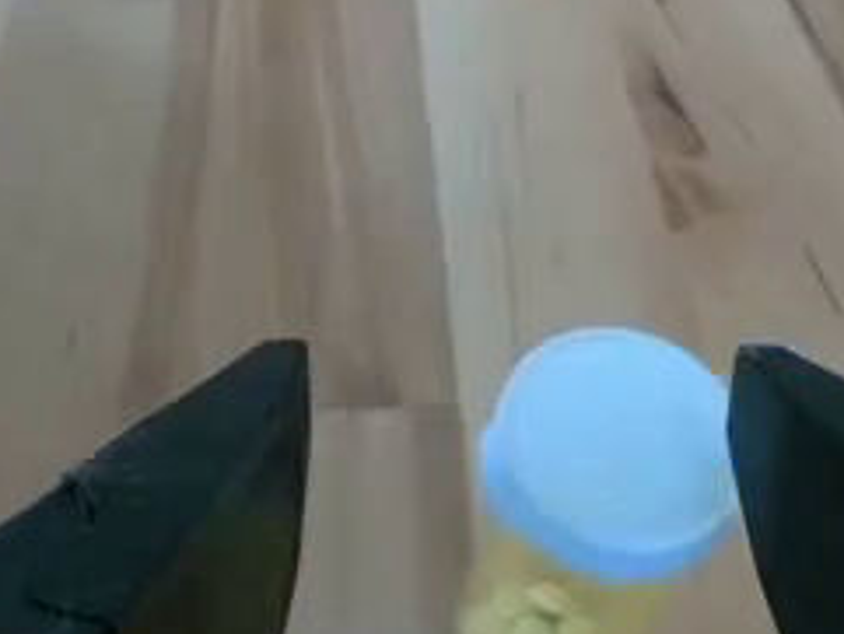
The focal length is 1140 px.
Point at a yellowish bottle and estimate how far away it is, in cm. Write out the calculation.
Pixel: (607, 471)
Edge pixels: (488, 520), (710, 550)
Size in the image = sqrt((710 - 488)^2 + (550 - 520)^2) = 224 px
Physical size ≈ 2.2 cm
Distance from the camera = focal length * physical size / size in the image = 1140 * 2.2 / 224 = 11.2 cm
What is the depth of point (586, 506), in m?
0.112
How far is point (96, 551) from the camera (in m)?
0.065
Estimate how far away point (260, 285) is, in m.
0.201
